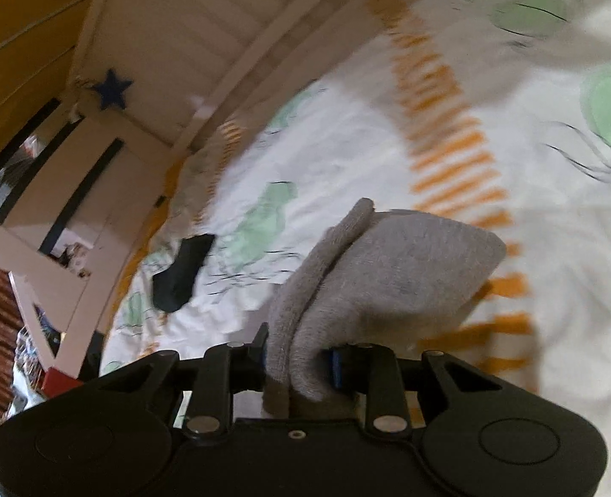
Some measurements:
extra depth of pixel (109, 92) over the sheet at (550, 243)	104.2 centimetres.
